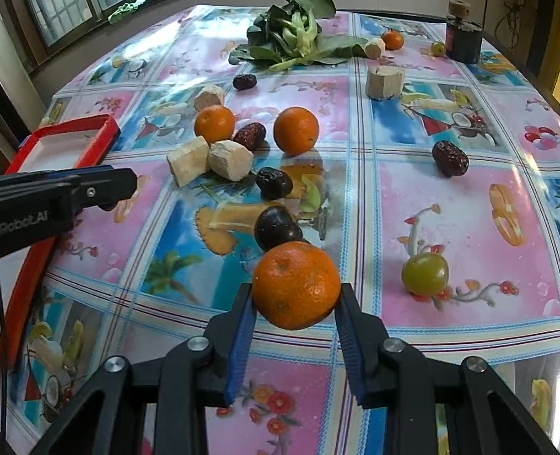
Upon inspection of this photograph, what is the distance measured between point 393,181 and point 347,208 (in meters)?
0.04

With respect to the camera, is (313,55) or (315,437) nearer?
(315,437)

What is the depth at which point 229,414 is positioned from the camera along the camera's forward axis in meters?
0.11

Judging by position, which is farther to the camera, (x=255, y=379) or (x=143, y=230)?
(x=143, y=230)

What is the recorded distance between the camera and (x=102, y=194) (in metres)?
0.13

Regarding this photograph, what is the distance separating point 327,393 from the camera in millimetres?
114

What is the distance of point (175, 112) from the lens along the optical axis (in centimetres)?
28.1

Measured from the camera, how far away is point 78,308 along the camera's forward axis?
161 mm

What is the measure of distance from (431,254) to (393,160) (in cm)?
8.9

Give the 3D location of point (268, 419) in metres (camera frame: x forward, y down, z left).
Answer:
(0.111, 0.091, 0.006)

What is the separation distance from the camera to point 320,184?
7.33 inches

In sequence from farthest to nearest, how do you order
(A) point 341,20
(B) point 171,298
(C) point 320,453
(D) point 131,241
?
(A) point 341,20 → (D) point 131,241 → (B) point 171,298 → (C) point 320,453

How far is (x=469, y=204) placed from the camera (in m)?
0.15

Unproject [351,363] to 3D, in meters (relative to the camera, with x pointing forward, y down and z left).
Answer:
(0.081, 0.044, -0.022)

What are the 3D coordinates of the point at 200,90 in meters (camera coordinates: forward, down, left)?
(0.304, -0.165, 0.099)

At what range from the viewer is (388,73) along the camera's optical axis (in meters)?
0.21

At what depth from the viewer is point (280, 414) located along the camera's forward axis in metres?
0.11

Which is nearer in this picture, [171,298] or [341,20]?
[171,298]

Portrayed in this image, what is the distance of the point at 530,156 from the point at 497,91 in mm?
117

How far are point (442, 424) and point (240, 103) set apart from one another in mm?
301

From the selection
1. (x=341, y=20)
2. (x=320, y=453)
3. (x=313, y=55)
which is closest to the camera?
(x=320, y=453)

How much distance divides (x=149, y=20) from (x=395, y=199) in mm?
1439

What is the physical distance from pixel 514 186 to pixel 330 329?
0.558ft
